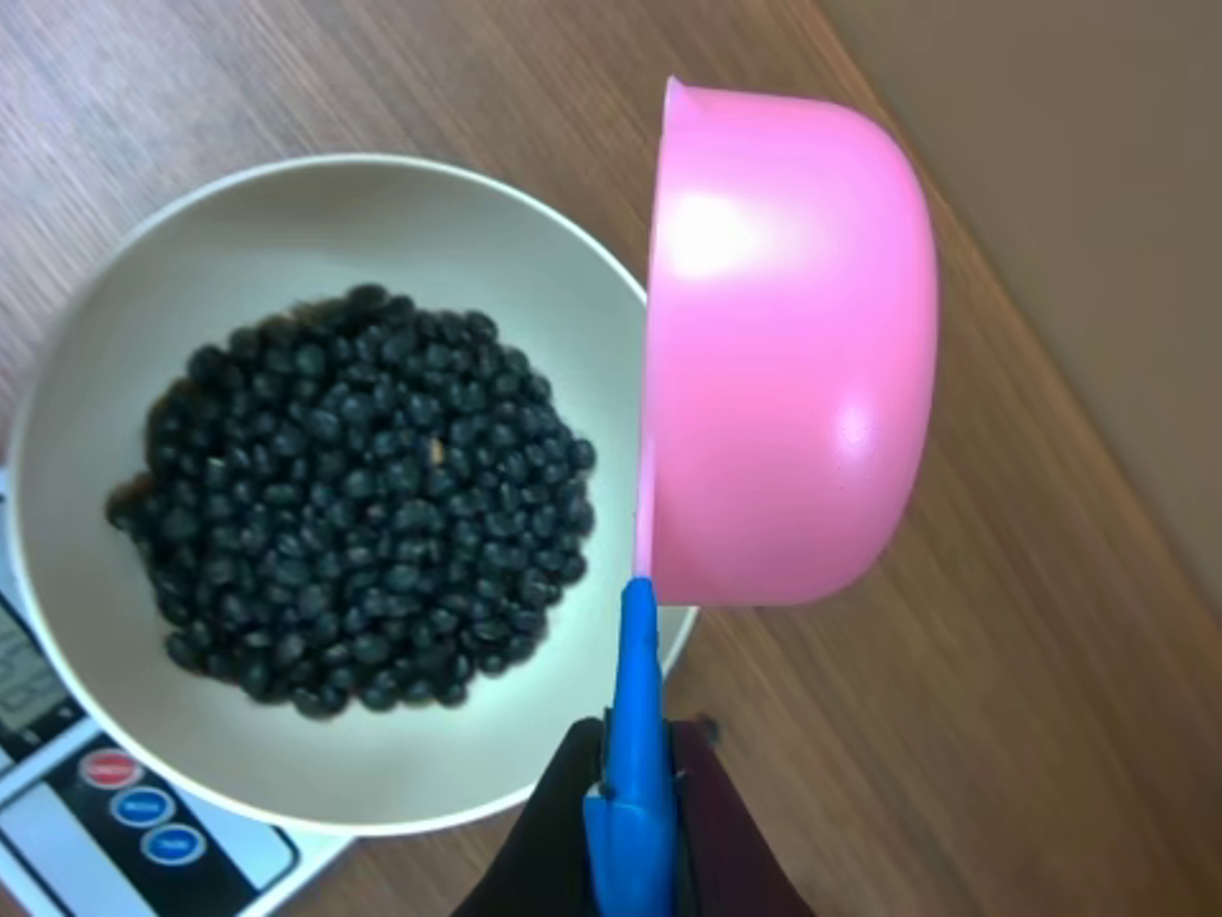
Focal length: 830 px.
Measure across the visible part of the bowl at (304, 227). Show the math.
Physical size ≈ 16.3 cm
Endpoints: (300, 827), (343, 156)
Size in pixels = √((343 − 300)² + (827 − 156)²) = 672 px
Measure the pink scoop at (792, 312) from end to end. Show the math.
Physical size ≈ 7.3 cm
Endpoints: (777, 605), (803, 99)
Size in pixels = √((803 − 777)² + (605 − 99)²) = 507 px
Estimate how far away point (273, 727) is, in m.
0.226
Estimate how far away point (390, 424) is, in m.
0.248
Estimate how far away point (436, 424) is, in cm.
25.1
